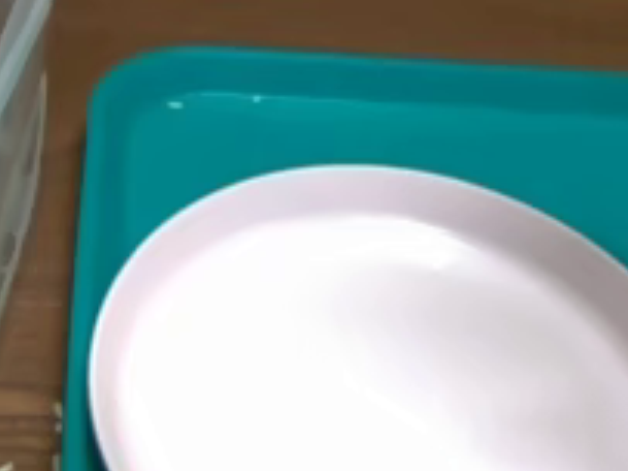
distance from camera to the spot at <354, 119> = 16.8 in
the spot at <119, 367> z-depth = 11.3 in
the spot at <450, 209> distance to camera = 14.3 in
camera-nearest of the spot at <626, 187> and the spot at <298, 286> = the spot at <298, 286>
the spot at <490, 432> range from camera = 12.2 in
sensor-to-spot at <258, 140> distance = 16.0 in
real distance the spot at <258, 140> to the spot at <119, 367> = 5.7 in
